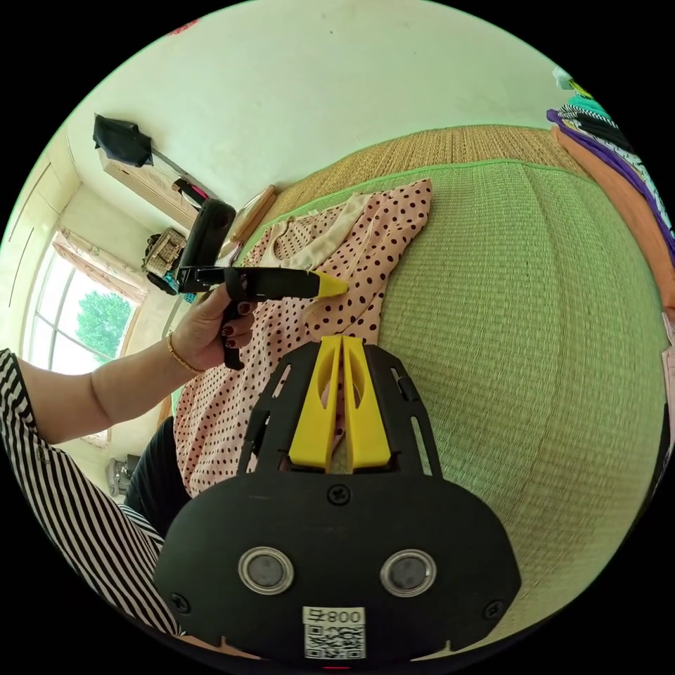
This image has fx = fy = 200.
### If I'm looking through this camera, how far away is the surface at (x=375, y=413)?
About 0.074 m.

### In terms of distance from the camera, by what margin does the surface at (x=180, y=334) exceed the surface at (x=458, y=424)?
About 0.050 m.

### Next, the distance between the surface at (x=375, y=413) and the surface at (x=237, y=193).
About 1.311 m.

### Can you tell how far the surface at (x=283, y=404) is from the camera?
About 0.076 m.

